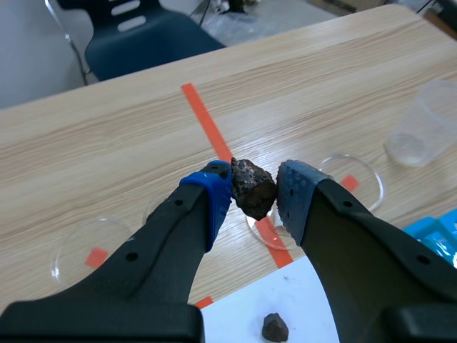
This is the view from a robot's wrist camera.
| the mineral grip opening | 2.2 cm |
| depth reading for the mineral | 13.7 cm |
